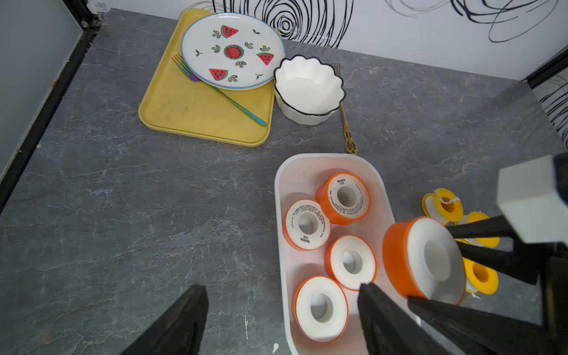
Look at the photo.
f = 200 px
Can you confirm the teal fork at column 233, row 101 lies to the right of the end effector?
No.
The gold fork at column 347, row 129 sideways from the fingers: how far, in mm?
Estimate: 133 millimetres to the right.
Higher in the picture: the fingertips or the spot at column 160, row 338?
In the picture, the fingertips appear higher than the spot at column 160, row 338.
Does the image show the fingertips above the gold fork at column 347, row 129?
No.
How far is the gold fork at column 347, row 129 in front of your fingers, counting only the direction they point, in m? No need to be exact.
0.34 metres along the approach axis.
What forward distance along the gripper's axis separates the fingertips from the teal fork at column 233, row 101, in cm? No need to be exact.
About 34 centimetres, forward only.
